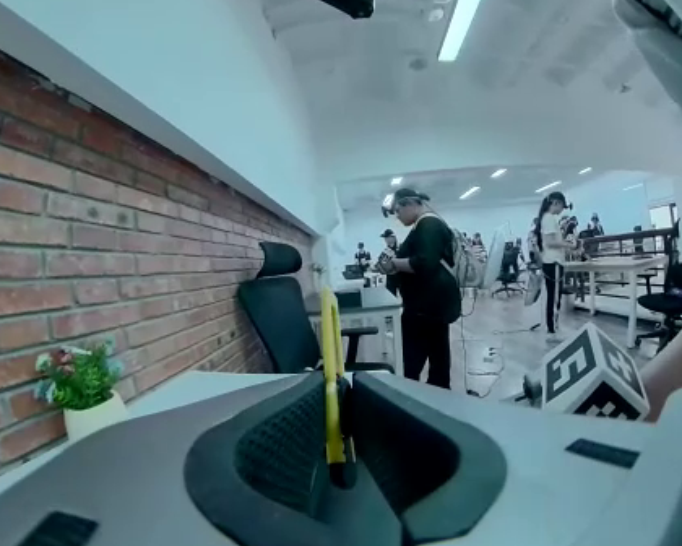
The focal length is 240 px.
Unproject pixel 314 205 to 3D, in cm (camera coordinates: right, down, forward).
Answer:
(-30.7, -77.4, 273.8)

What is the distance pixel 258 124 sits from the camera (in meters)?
1.174

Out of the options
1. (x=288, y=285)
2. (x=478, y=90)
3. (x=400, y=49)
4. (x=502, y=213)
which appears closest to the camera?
(x=288, y=285)

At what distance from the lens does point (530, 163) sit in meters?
3.057

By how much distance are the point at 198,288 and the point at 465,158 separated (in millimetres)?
3684

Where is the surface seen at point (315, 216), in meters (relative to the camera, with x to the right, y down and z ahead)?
(-0.296, -0.658, 2.822)

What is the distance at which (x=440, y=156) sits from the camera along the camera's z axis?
314.4 centimetres

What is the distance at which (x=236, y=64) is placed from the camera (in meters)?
0.873

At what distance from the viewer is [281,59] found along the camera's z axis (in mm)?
1732

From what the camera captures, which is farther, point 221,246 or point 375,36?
point 375,36

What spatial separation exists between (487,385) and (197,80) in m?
2.466

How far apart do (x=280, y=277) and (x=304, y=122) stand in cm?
225.4

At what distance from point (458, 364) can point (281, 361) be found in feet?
5.791

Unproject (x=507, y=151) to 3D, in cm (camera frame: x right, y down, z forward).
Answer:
(252.8, -179.9, 305.6)

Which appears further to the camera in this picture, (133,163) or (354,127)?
(354,127)

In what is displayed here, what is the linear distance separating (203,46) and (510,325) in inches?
151.23

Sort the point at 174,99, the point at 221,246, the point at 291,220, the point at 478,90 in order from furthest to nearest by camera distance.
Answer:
1. the point at 478,90
2. the point at 291,220
3. the point at 221,246
4. the point at 174,99

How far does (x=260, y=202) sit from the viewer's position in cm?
133.5

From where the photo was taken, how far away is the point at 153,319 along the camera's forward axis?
0.592 m

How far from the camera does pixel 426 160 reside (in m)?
3.165

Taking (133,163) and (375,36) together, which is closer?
(133,163)

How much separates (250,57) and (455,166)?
9.938ft

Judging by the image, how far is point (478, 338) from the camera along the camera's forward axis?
2660 mm
